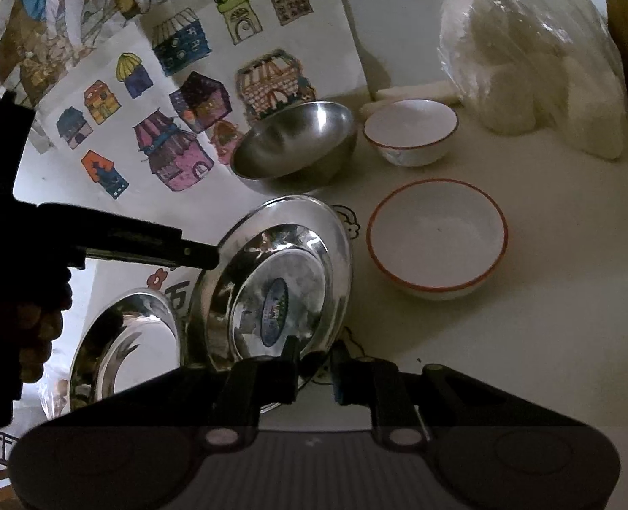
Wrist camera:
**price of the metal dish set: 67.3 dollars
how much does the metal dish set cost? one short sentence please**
the metal dish set costs 67.3 dollars.

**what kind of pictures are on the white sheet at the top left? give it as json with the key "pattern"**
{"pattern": "small colourful cartoon-style houses and buildings"}

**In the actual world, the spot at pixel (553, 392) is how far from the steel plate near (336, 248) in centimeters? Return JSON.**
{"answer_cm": 16.0}

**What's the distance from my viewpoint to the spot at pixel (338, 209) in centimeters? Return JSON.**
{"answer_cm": 28.1}

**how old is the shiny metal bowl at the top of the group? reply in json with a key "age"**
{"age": "can't tell from the photo"}

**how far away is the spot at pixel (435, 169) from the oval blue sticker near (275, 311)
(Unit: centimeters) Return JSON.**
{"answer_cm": 19.3}

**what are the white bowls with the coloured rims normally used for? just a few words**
holding or serving food

